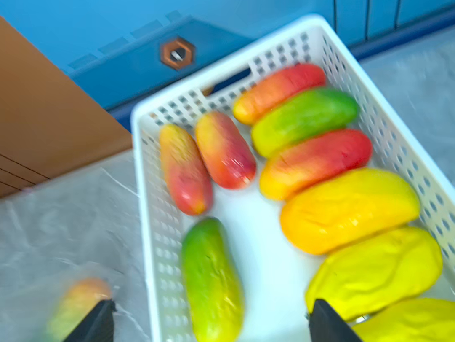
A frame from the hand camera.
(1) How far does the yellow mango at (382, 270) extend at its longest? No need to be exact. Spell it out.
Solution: Twelve centimetres
